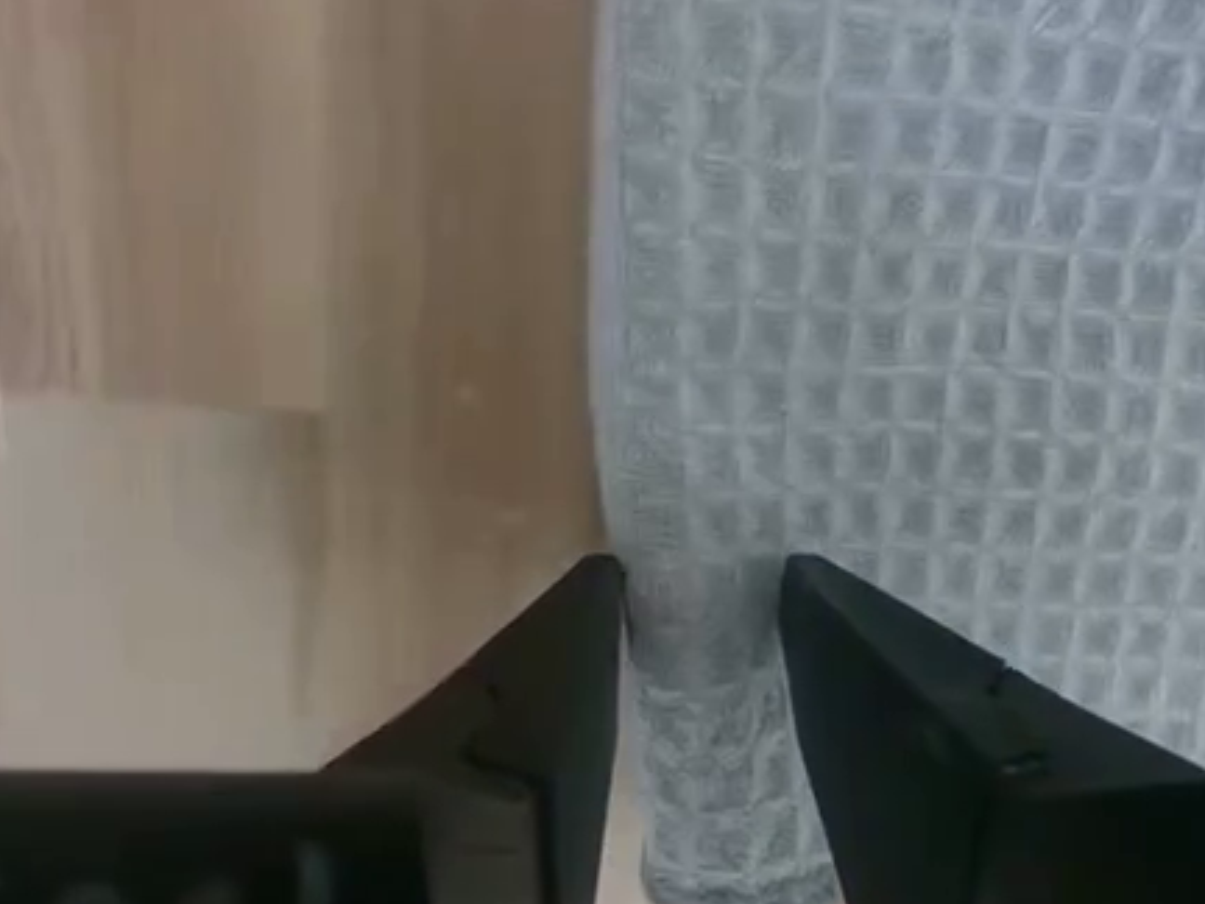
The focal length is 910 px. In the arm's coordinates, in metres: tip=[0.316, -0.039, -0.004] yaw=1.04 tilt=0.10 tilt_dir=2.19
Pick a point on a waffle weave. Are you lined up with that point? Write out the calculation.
Waffle weave: at (1030, 316)
Going straight down, the gripper lands at: (700, 586)
Error right in the image ≈ 0.038 m
Error up in the image ≈ 0.032 m
Image right, in the arm's axes = (cos(yaw), sin(yaw)) = (cos(1.04), sin(1.04)) = (0.506, 0.862)
Image up, in the arm's axes = (-sin(yaw), cos(yaw)) = (-0.862, 0.506)
Move = error right · image right + error up · image up = 0.038 · (0.506, 0.862) + 0.032 · (-0.862, 0.506) = (-0.008, 0.049) m
New position = tip + move = (0.316, -0.039) + (-0.008, 0.049) = (0.308, 0.010) m
Distance to move = √((-0.008)² + 0.049²) = 0.050 m
Lined up (within 0.02 m)? 0.050 ≥ 0.02, so no
